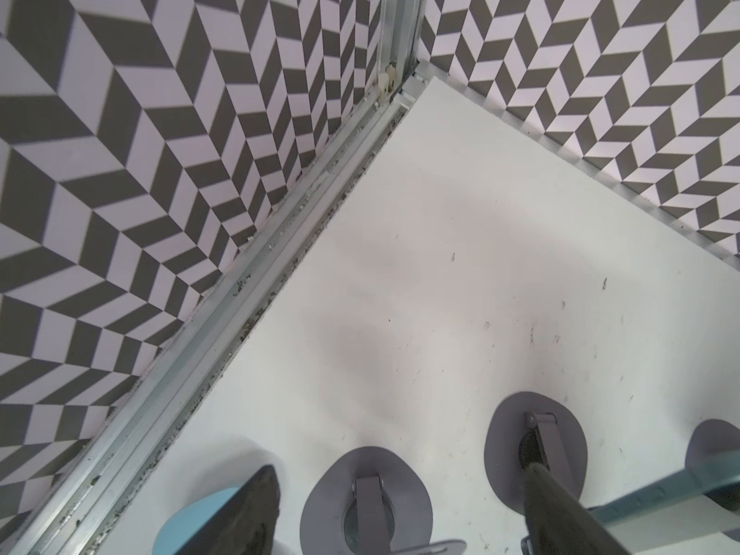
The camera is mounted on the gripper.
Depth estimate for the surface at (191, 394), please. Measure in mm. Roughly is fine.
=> 253
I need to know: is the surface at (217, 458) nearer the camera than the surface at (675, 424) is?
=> yes
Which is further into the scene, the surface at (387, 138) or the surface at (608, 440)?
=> surface at (387, 138)
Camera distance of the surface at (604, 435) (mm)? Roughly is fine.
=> 229
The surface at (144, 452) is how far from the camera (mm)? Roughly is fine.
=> 242
